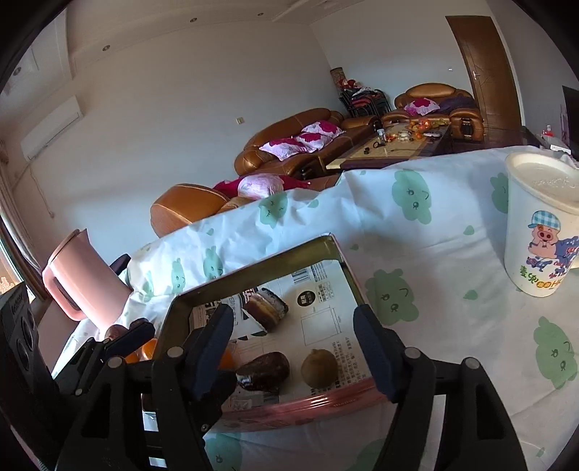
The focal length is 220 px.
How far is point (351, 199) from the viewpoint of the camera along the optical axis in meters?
0.237

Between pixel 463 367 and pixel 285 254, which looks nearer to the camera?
pixel 463 367

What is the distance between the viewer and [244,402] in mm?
150

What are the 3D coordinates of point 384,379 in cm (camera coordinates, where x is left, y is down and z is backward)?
(-3.4, 4.8, -6.7)

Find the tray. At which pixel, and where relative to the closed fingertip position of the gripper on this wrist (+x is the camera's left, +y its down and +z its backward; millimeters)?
(253, 271), offset (42, -13, -103)

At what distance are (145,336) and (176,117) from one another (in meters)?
2.690

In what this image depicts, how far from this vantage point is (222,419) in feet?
0.349

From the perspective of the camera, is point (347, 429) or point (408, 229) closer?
point (347, 429)

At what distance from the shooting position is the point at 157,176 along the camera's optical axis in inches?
79.04

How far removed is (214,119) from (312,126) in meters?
1.301

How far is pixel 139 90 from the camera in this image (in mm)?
1568

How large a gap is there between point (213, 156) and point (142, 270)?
7.858 ft

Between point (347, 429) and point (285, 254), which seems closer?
point (347, 429)

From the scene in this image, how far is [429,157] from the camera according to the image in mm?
217

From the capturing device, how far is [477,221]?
0.174 meters

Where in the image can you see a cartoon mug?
(539, 228)

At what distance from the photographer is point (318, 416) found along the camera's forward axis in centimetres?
11.0

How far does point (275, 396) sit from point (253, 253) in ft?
0.619

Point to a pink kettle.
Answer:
[77, 278]

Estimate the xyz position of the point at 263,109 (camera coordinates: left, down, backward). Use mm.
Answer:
(407, -1969, -2675)

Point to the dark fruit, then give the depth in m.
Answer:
(264,369), 0.143 m
